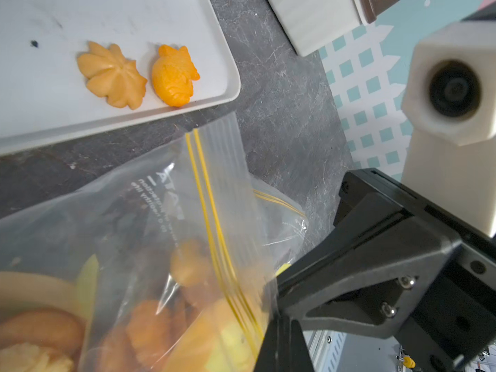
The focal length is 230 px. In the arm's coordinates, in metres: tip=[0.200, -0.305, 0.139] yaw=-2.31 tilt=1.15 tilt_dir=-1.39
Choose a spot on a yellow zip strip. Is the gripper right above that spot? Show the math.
Yellow zip strip: at (245, 302)
Spot straight below the gripper: (257, 330)
Gap right in the picture ≈ -0.009 m
Gap up in the picture ≈ 0.012 m
Picture right, in the arm's axes = (cos(yaw), sin(yaw)) = (cos(-2.31), sin(-2.31)) = (-0.674, -0.739)
Picture up, in the arm's axes = (-sin(yaw), cos(yaw)) = (0.739, -0.674)
Move = gap right × picture right + gap up × picture up = -0.009 × (-0.674, -0.739) + 0.012 × (0.739, -0.674) = (0.015, -0.001) m
Goal = tip + move = (0.200, -0.305) + (0.015, -0.001) = (0.215, -0.306) m
Length of the move = √(0.015² + (-0.001)²) = 0.015 m
Lined up (within 0.02 m)? 0.015 < 0.02, so yes
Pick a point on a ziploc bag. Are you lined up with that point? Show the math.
Ziploc bag: at (80, 265)
Spot straight below the gripper: (257, 330)
Gap right in the picture ≈ -0.042 m
Gap up in the picture ≈ 0.030 m
Picture right, in the arm's axes = (cos(yaw), sin(yaw)) = (cos(-2.31), sin(-2.31)) = (-0.674, -0.739)
Picture up, in the arm's axes = (-sin(yaw), cos(yaw)) = (0.739, -0.674)
Move = gap right × picture right + gap up × picture up = -0.042 × (-0.674, -0.739) + 0.030 × (0.739, -0.674) = (0.050, 0.011) m
Goal = tip + move = (0.200, -0.305) + (0.050, 0.011) = (0.250, -0.294) m
Length of the move = √(0.050² + 0.011²) = 0.051 m
Lined up (within 0.02 m)? 0.051 ≥ 0.02, so no
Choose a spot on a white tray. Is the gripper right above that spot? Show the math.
White tray: at (20, 101)
Spot straight below the gripper: (257, 330)
Gap right in the picture ≈ -0.088 m
Gap up in the picture ≈ 0.110 m
Picture right, in the arm's axes = (cos(yaw), sin(yaw)) = (cos(-2.31), sin(-2.31)) = (-0.674, -0.739)
Picture up, in the arm's axes = (-sin(yaw), cos(yaw)) = (0.739, -0.674)
Move = gap right × picture right + gap up × picture up = -0.088 × (-0.674, -0.739) + 0.110 × (0.739, -0.674) = (0.141, -0.009) m
Goal = tip + move = (0.200, -0.305) + (0.141, -0.009) = (0.341, -0.314) m
Length of the move = √(0.141² + (-0.009)²) = 0.141 m
Lined up (within 0.02 m)? 0.141 ≥ 0.02, so no
